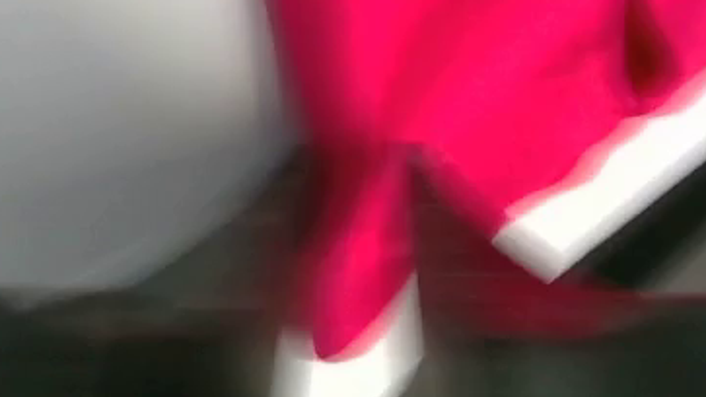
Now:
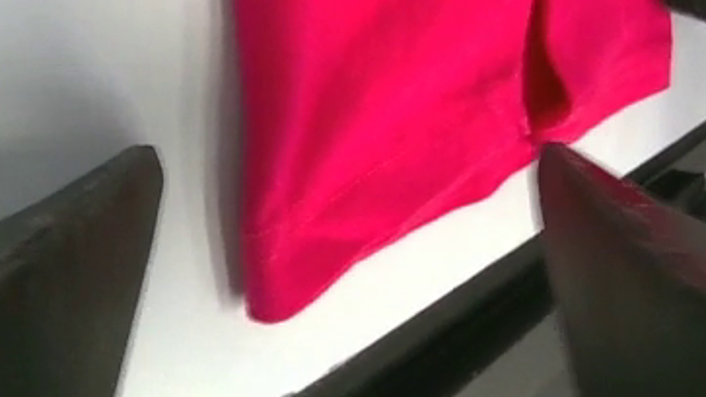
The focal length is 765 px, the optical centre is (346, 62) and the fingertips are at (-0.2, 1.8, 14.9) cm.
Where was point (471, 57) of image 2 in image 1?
[560, 29]
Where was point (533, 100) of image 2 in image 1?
[635, 69]
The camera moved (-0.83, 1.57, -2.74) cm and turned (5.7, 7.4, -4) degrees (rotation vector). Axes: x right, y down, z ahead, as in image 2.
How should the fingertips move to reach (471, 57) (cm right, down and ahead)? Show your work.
In image 1: (560, 29)
Lens distortion: small
With the camera's turn undone = (560, 29) rotated by (-5.7, -7.4, 4) degrees = (456, 116)
Disparity in y = 116 - 57 = 59 px
Pixels from centre = 116 - 62 = 54 px
Depth = (focal length × move down - pixels from centre × move ahead) / disparity = (765 × 1.57 - 54 × (-2.74)) / 59 = (1201.05 - (-147.96)) / 59 = 1349.01 / 59 = 22.9 cm
Right of the camera = (x - centre x) × depth / focal length = (471 - 346) × 22.9 / 765 = 3.7 cm
Down from the camera = (y - centre y) × depth / focal length = (57 - 62) × 22.9 / 765 = -0.1 cm
From the fingertips = (right, down, depth) - fingertips = (3.7, -0.1, 22.9) - (-0.2, 1.8, 14.9) = (3.9, -1.9, 8.0) cm
Would closing now pinch that exact spot? no
